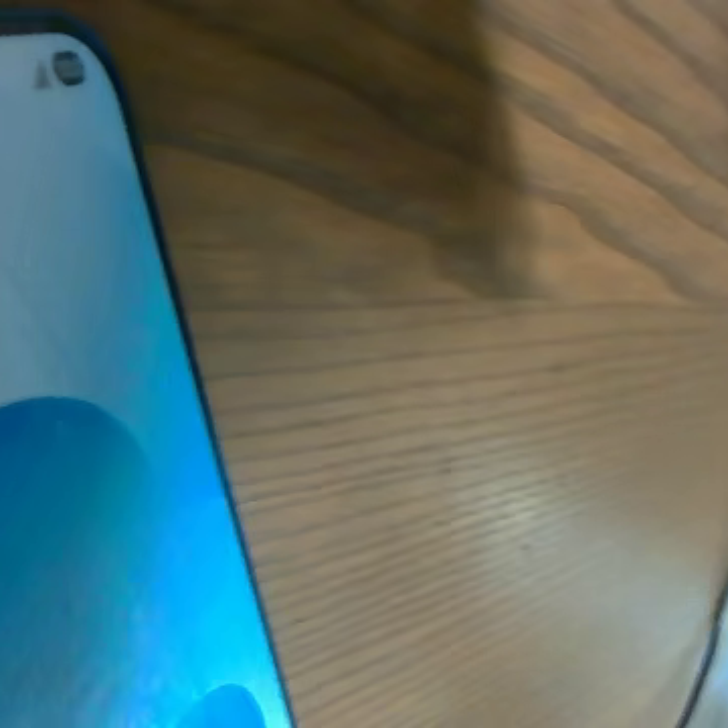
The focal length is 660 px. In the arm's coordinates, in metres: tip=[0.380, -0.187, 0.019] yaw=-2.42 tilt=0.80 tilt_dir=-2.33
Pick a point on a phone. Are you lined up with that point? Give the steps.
Phone: at (31, 593)
Where the gripper would land if lowered straight down: (320, 506)
Gap right in the image ≈ -0.045 m
Gap up in the image ≈ 0.014 m (as if seen from straight overhead; perspective puts the point's pixel below the landing spot)
Image right, in the arm's axes = (cos(yaw), sin(yaw)) = (cos(-2.42), sin(-2.42)) = (-0.751, -0.661)
Image up, in the arm's axes = (-sin(yaw), cos(yaw)) = (0.661, -0.751)
Move = gap right × image right + gap up × image up = -0.045 × (-0.751, -0.661) + 0.014 × (0.661, -0.751) = (0.043, 0.019) m
New position = tip + move = (0.380, -0.187) + (0.043, 0.019) = (0.423, -0.168) m
Length of the move = √(0.043² + 0.019²) = 0.047 m
Lined up (within 0.02 m)? 0.047 ≥ 0.02, so no
